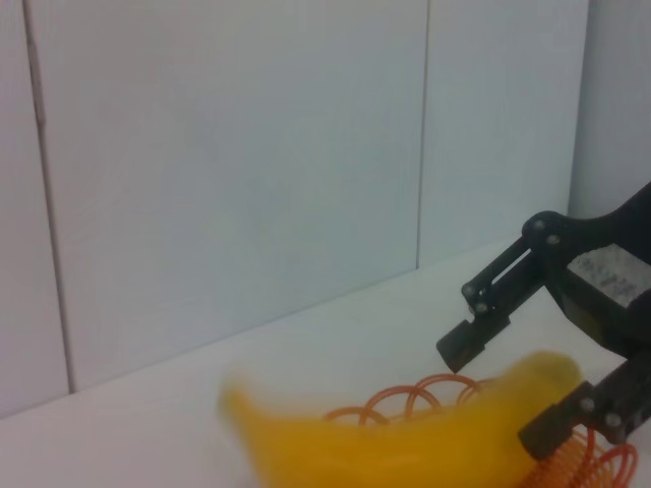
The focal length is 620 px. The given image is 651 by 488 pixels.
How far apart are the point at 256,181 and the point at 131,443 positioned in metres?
0.219

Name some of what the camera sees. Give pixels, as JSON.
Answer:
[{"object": "banana", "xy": [407, 447]}]

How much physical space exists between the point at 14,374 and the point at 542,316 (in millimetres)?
433

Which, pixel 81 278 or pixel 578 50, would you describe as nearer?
pixel 81 278

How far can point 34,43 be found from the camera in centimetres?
35.7

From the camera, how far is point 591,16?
0.871 m

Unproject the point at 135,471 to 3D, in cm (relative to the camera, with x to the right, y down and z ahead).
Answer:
(-10.1, 12.5, 34.7)

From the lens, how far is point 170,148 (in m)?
0.433

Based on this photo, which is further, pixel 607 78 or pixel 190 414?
pixel 607 78

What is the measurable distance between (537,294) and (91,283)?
42.8 cm

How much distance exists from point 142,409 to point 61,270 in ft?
0.341

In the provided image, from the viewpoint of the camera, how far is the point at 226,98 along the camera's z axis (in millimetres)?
458

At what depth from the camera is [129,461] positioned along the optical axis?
0.356 metres

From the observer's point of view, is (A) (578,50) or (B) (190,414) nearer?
(B) (190,414)

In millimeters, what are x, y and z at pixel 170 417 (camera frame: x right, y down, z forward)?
(-95, 110, 400)

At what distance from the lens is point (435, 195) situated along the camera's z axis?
0.684 meters

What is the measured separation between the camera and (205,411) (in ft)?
1.336

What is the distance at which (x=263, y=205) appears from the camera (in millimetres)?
507
